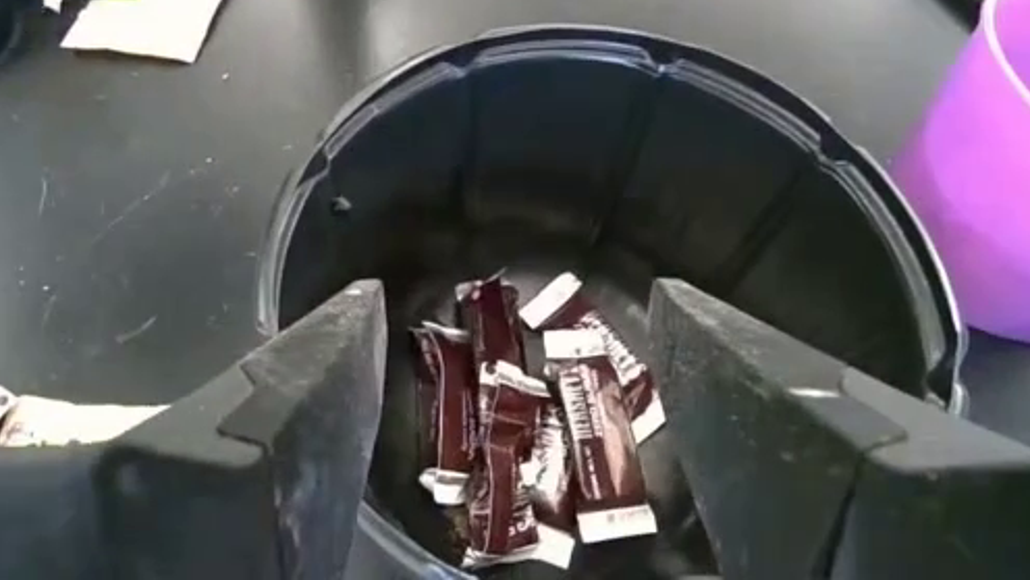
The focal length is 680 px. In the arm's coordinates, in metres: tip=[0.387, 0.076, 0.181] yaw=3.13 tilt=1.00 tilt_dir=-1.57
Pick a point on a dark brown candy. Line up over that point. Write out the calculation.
Dark brown candy: at (518, 414)
Where the gripper would land: (493, 528)
Offset right in the image ≈ 0.010 m
Offset up in the image ≈ 0.038 m
Image right, in the arm's axes = (cos(yaw), sin(yaw)) = (cos(3.13), sin(3.13)) = (-1.000, 0.012)
Image up, in the arm's axes = (-sin(yaw), cos(yaw)) = (-0.012, -1.000)
Move = offset right * image right + offset up * image up = 0.010 * (-1.000, 0.012) + 0.038 * (-0.012, -1.000) = (-0.010, -0.038) m
Goal = tip + move = (0.387, 0.076) + (-0.010, -0.038) = (0.377, 0.038) m
Length of the move = sqrt((-0.010)^2 + (-0.038)^2) = 0.039 m
Already lined up (within 0.02 m)? 0.039 >= 0.02, so no
